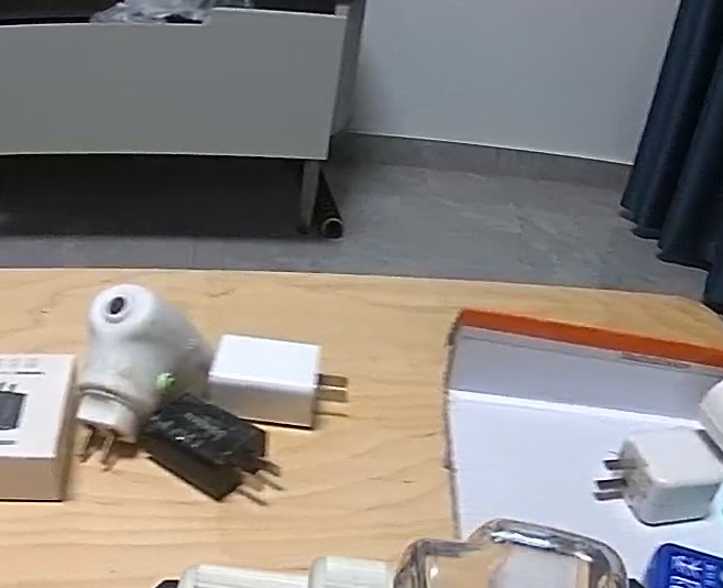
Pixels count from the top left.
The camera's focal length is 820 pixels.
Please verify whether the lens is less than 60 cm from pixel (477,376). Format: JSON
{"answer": true}
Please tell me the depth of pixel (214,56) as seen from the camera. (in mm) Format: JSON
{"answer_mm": 1176}
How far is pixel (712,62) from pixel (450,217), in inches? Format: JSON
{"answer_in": 24.8}
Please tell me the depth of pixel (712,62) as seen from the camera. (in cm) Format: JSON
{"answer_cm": 148.0}
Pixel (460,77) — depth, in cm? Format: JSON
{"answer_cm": 176.3}
